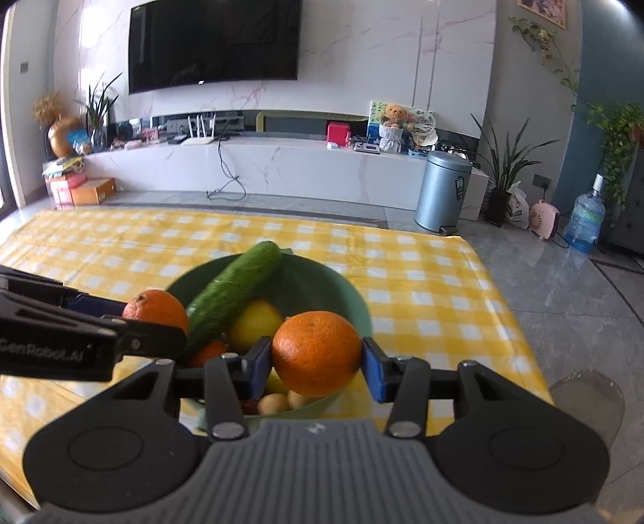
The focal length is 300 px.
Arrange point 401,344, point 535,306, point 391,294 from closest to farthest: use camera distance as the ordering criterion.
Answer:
point 401,344
point 391,294
point 535,306

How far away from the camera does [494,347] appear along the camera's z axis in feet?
1.094

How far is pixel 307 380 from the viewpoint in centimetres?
12.2

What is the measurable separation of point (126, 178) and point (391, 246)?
79.70 inches

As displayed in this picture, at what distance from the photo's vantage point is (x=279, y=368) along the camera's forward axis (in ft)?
0.418

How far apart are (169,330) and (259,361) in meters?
0.071

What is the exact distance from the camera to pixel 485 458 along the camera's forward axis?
4.4 centimetres

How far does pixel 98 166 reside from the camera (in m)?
1.713

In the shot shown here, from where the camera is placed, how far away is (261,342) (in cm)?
13.1

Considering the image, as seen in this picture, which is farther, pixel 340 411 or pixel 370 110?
pixel 370 110

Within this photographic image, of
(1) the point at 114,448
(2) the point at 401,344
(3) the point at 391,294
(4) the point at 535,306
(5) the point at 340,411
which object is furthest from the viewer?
(4) the point at 535,306

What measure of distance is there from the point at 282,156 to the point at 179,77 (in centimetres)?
92.5

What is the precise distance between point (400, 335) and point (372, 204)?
1.494 m

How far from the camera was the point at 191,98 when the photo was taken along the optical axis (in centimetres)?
167.0

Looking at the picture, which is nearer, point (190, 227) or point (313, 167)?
point (190, 227)

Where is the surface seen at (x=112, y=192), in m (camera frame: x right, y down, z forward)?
(-1.498, -0.579, 1.777)

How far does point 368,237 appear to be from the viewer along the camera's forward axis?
0.547 metres

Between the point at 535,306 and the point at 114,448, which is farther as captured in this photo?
the point at 535,306

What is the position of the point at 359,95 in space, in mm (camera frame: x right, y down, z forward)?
(251, -1074, 1613)

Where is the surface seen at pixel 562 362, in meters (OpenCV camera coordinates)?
(0.904, 0.337, 0.801)

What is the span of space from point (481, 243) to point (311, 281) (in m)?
1.479

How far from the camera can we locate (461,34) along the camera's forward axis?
4.180ft

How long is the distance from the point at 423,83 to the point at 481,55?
1.557 feet
